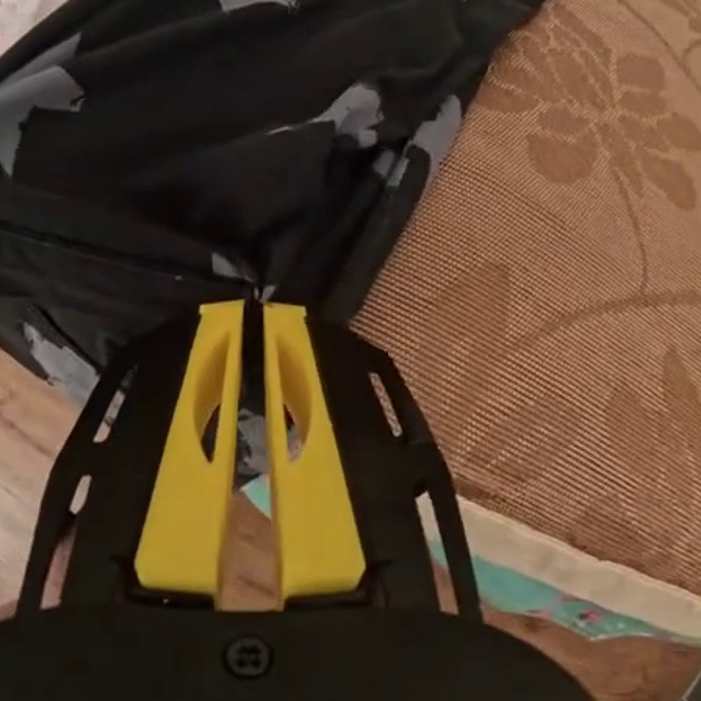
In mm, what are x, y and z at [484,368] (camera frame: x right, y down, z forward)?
(72, 10, 236)

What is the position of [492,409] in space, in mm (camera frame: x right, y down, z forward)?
(76, 31, 233)

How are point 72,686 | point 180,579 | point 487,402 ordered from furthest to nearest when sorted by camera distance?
1. point 487,402
2. point 180,579
3. point 72,686

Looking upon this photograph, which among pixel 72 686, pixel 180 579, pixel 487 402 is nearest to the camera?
pixel 72 686

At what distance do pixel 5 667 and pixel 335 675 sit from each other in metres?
0.04

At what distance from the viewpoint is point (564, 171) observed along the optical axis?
10.33 inches

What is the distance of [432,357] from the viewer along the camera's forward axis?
0.23m

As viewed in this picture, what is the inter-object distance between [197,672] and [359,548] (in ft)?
0.10

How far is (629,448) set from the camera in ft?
0.80

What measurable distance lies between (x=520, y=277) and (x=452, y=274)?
0.136 ft

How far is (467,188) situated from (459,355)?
9.9 centimetres

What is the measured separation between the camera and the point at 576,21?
0.29 meters

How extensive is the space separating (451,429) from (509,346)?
5.5cm

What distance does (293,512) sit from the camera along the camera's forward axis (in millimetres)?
70

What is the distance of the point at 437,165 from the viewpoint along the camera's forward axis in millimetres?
242

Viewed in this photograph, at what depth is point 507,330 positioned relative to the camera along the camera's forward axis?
9.47 inches

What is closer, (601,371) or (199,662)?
(199,662)

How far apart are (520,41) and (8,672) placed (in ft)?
1.34

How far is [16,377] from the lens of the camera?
2.698 ft

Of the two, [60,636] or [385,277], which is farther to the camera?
[385,277]

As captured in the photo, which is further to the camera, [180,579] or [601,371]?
[601,371]

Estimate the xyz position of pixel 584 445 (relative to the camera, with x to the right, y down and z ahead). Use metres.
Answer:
(0.137, 0.055, 0.239)

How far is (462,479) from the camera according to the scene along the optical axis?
8.96 inches
